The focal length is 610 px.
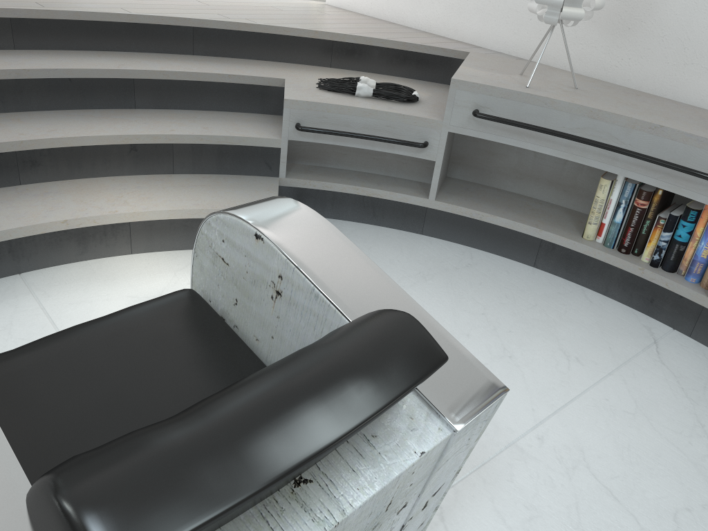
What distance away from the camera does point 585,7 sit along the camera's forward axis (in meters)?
2.32

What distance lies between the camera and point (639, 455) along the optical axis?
65.8 inches

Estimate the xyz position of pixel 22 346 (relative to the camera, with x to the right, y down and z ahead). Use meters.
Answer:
(-0.60, 0.18, 1.12)

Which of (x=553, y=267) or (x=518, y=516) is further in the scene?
(x=553, y=267)

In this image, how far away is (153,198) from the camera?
2334 mm

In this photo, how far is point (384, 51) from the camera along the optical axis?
3.08 meters

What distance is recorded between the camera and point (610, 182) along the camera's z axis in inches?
92.3

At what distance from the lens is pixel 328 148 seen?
9.20 feet

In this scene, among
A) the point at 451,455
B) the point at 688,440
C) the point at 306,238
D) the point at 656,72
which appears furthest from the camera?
the point at 656,72

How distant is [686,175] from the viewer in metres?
2.11

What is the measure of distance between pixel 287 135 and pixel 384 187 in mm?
482

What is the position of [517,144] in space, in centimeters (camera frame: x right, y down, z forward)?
(65, -41, 242)

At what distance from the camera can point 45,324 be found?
1.87m

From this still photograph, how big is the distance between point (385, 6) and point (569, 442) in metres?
2.80

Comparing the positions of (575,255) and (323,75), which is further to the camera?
(323,75)

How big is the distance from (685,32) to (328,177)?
1.57m

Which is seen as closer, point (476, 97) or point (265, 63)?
point (476, 97)

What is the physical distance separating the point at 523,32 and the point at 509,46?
0.32 ft

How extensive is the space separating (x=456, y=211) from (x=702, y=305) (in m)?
0.99

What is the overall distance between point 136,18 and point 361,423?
2709mm

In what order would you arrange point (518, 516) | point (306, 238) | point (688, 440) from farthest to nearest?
point (688, 440), point (518, 516), point (306, 238)

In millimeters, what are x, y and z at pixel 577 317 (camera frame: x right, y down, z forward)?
(826, 261, 2264)

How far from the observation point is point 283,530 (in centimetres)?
74
